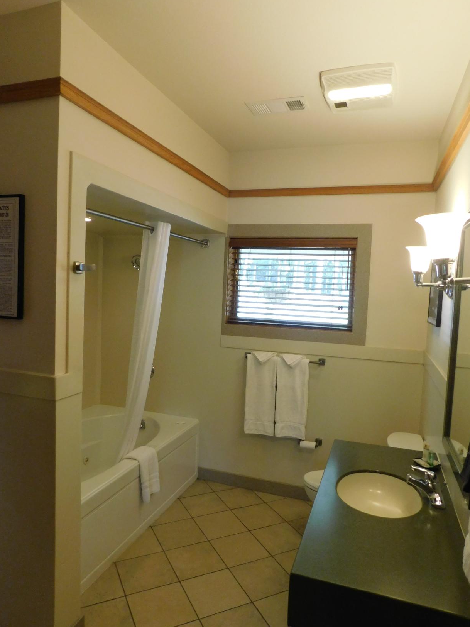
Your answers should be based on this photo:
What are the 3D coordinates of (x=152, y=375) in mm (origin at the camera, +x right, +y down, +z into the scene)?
(-687, 513, 3397)

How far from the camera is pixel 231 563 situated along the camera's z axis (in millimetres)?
2329

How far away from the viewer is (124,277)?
347cm

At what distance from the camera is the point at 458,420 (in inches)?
61.6

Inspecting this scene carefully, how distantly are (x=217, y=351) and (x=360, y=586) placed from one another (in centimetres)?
226

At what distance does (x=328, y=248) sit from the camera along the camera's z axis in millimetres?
2974

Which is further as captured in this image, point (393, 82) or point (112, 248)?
point (112, 248)

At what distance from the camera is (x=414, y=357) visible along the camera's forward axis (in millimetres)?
2778

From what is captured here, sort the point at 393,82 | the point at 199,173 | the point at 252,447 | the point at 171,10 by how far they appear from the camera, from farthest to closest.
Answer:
the point at 252,447 > the point at 199,173 > the point at 393,82 > the point at 171,10

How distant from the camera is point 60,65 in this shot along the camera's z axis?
1.54m

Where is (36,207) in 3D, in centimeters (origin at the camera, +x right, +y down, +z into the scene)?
(-78, -42, 160)

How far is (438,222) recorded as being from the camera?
160 centimetres

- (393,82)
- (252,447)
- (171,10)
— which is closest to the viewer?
(171,10)

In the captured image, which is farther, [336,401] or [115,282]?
[115,282]

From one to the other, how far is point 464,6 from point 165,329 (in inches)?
104

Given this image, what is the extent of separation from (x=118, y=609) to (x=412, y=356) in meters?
2.26

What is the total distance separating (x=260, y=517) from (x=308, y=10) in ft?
9.33

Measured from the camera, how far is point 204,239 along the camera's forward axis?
10.7ft

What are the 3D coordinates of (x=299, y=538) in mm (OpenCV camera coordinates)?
(410, 1430, 2580)

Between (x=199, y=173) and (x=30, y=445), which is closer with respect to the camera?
(x=30, y=445)

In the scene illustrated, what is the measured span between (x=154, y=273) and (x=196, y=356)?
3.12ft

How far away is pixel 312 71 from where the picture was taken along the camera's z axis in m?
1.95

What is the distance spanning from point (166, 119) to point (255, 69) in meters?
0.59
